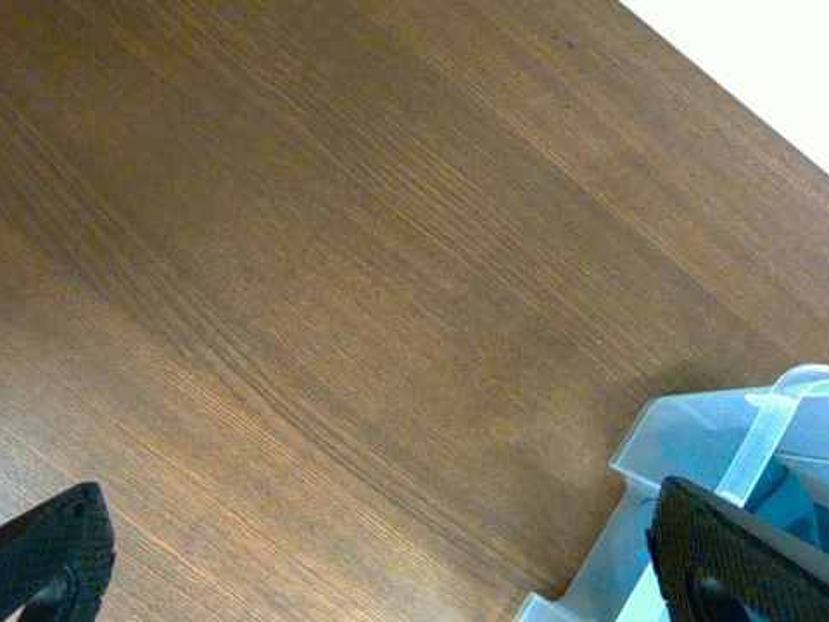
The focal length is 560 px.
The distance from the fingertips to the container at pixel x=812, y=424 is 33 cm.
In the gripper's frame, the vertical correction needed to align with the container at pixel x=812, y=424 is 13 cm down.
